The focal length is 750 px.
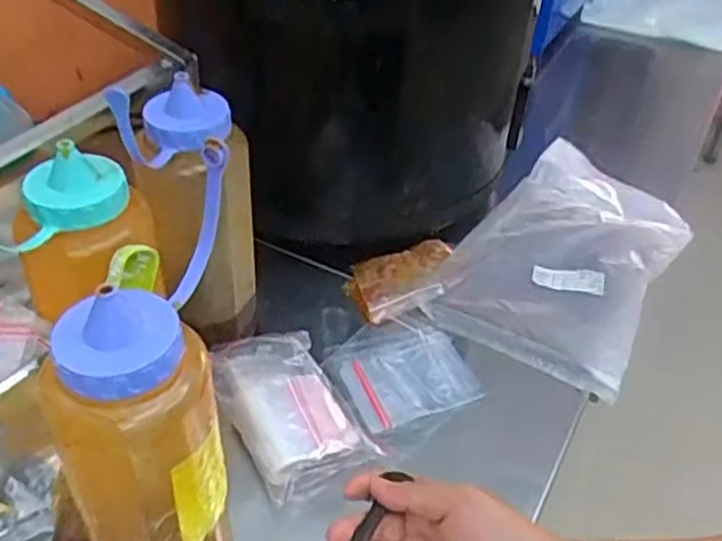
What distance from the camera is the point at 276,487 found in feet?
1.755

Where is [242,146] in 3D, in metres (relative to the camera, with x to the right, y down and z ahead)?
(-0.087, -0.091, 0.552)

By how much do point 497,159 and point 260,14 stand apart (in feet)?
0.999

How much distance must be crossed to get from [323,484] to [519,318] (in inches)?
9.39

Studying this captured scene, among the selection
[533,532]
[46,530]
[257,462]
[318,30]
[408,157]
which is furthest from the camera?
[408,157]

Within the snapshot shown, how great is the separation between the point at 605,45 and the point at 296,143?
660 mm

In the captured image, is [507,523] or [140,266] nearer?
[507,523]

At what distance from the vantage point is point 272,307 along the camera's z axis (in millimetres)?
698

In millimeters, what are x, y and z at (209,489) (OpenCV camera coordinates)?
(-87, 126, 432)

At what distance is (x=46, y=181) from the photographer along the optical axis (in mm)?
450

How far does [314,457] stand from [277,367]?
85 mm

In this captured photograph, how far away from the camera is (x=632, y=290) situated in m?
0.697

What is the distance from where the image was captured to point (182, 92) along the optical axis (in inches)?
20.47

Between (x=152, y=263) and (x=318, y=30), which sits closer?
(x=152, y=263)

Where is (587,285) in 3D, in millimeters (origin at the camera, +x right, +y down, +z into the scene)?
(207, 14, 690)

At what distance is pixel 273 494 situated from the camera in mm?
534

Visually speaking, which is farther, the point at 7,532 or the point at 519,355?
the point at 519,355

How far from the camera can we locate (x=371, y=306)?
67.6cm

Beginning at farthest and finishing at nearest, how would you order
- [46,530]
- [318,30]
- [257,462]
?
[318,30] → [257,462] → [46,530]

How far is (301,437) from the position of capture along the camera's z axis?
54.7 cm

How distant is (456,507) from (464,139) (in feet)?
1.575

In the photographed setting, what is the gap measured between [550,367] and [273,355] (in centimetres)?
23.3

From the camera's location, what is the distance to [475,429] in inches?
23.79
